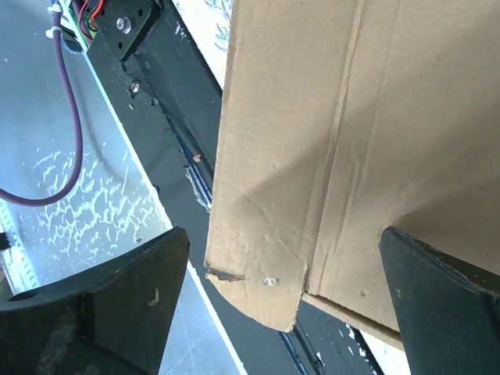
> Verify: TCP axis passes within 40 millimetres of the box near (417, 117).
No
> camera to the box distance pls
Give it in millimeters. A rough figure will do. Spell it out.
One hundred thirty-five millimetres
